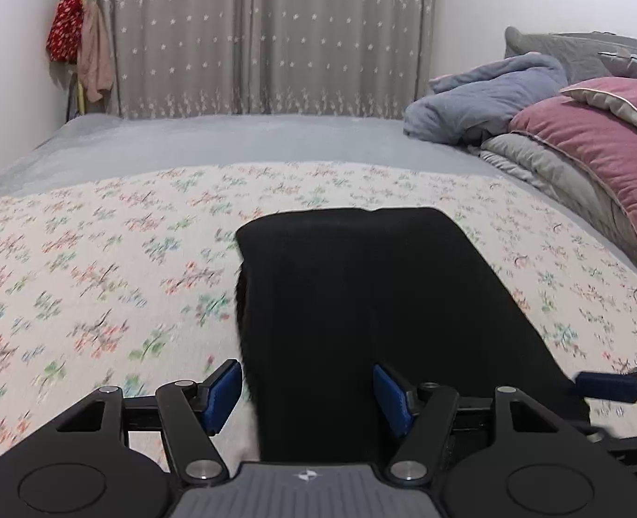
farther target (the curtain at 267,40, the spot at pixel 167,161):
The curtain at 267,40.
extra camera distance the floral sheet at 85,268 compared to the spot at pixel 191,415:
219 millimetres.
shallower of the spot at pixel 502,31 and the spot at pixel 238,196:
The spot at pixel 238,196.
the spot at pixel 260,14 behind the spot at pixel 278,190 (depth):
1244 millimetres.
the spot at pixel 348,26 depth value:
1903 millimetres.
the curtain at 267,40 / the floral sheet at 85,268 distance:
2102 millimetres.
